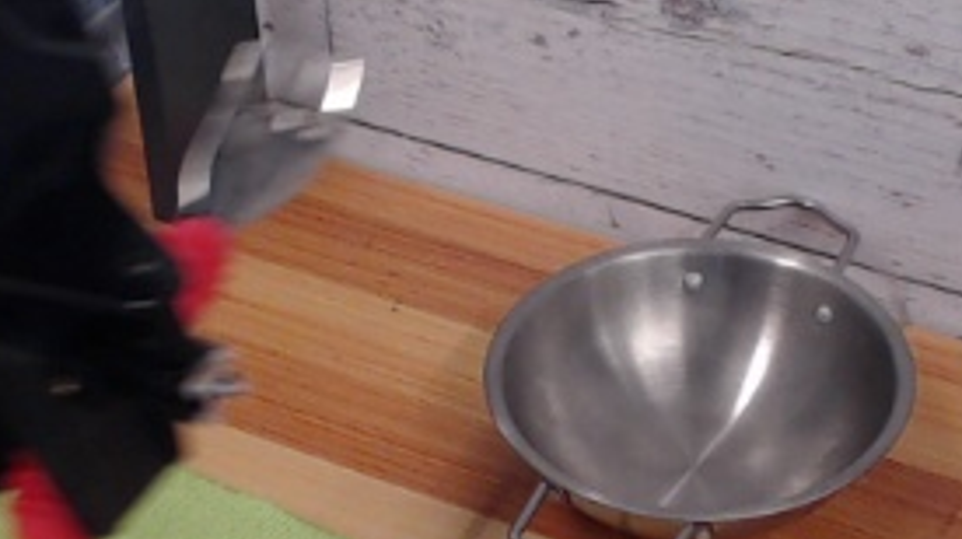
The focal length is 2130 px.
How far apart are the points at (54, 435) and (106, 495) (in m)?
0.015
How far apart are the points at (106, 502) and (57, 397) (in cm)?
2.9
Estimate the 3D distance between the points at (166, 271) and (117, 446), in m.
0.042
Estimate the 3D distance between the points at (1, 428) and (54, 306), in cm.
6.3
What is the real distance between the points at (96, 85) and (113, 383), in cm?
4.8
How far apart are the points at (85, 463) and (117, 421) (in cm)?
1.0
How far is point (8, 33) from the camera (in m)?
0.326
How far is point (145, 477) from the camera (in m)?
0.374
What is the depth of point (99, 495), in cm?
36.2
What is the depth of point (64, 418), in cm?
34.4
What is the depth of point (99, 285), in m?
0.322
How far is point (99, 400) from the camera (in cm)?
34.5
